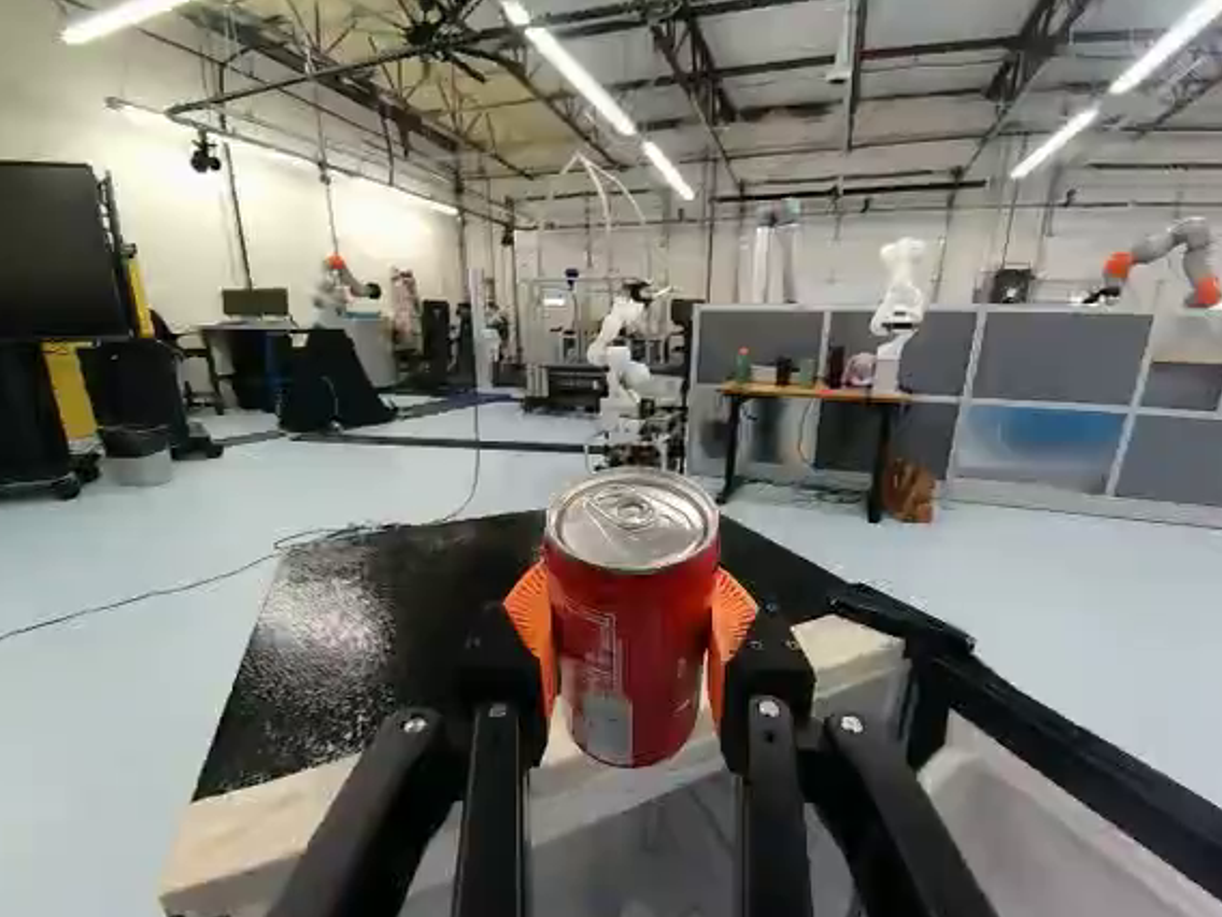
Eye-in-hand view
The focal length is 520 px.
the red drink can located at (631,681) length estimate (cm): 11.4
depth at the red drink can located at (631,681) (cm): 17.5
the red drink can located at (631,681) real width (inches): 2.0
